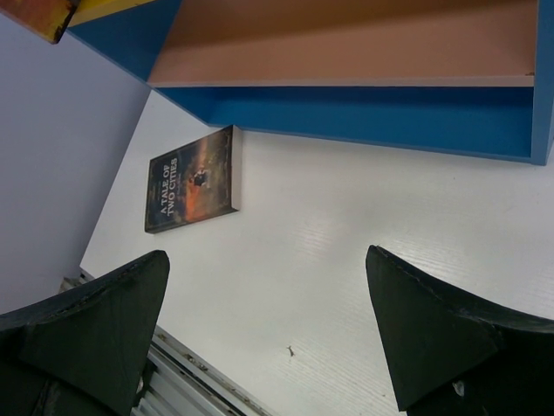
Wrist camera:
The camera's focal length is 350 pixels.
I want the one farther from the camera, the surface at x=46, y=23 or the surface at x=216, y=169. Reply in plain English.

For the surface at x=46, y=23 versus the surface at x=216, y=169, the deeper object is the surface at x=216, y=169.

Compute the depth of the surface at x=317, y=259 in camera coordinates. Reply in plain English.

Relative to the camera, the surface at x=317, y=259 sits at a depth of 424 millimeters.

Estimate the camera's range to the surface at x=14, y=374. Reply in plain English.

The surface at x=14, y=374 has a depth from the camera of 63 millimeters.

